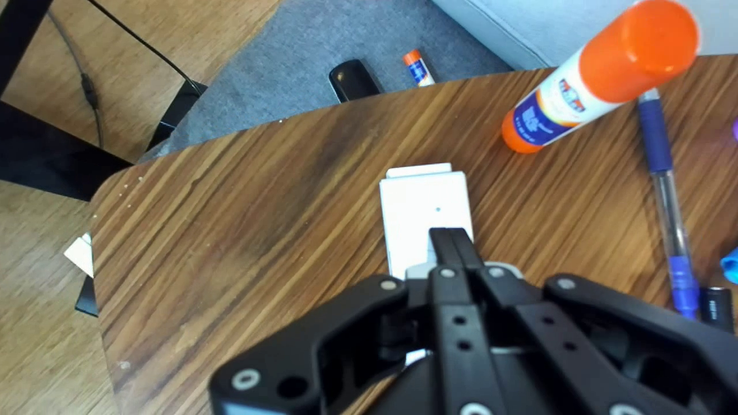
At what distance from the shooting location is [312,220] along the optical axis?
22.3 centimetres

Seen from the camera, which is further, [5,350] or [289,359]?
[5,350]

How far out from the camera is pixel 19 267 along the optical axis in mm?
1117

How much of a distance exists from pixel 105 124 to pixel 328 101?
0.83 metres

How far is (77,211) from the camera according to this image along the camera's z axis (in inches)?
45.40

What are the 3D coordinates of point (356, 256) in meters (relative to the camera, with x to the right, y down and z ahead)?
(-0.008, 0.024, 0.221)

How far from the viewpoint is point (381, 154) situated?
22.9 cm

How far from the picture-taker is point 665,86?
9.47 inches

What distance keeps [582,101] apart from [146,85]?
131.5cm

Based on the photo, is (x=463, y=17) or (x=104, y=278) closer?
(x=104, y=278)

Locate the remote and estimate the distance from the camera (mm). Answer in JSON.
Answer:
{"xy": [420, 202], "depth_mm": 210}

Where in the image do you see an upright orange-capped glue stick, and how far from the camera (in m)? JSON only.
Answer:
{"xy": [553, 109], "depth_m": 0.181}

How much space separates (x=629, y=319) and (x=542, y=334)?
2.9 cm

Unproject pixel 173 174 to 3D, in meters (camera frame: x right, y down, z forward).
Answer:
(-0.104, -0.019, 0.222)

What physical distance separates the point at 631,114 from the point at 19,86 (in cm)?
151.6

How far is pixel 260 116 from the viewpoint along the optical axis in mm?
715

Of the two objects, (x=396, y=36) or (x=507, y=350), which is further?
(x=396, y=36)

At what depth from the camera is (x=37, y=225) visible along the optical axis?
1.14m

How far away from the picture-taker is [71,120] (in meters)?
1.18
